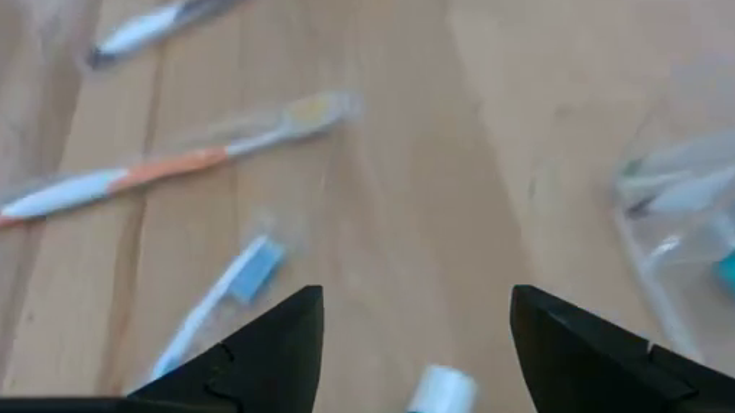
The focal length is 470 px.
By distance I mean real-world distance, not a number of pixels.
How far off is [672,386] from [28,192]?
27.8 centimetres

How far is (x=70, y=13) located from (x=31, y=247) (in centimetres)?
18.3

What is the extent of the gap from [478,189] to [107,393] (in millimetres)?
194

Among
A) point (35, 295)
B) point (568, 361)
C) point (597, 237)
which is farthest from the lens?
point (597, 237)

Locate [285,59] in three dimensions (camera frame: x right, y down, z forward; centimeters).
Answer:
(-5.2, -9.3, 29.8)

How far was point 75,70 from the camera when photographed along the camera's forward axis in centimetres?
28.8

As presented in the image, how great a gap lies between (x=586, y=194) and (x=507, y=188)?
0.140ft

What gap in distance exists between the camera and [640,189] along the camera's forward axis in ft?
0.82

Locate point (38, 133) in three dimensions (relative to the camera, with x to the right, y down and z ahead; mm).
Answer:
(-183, -40, 259)

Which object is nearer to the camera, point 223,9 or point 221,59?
point 221,59

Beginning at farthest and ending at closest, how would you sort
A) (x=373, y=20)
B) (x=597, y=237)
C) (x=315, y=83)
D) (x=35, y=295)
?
(x=373, y=20) → (x=315, y=83) → (x=597, y=237) → (x=35, y=295)

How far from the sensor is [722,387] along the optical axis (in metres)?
0.06

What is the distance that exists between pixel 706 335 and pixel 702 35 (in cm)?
23.2

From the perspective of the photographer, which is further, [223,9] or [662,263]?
[223,9]

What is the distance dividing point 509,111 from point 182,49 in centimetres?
20.9

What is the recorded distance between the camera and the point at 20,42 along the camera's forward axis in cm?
30.0

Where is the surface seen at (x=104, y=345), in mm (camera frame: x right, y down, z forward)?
(-111, 59, 195)

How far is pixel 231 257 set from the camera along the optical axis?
0.721 feet

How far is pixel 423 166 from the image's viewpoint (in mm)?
254

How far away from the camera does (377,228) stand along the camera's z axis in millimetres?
231

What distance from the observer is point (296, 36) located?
310 mm

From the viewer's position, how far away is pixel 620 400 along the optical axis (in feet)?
0.21

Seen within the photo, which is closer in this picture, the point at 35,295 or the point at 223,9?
the point at 35,295
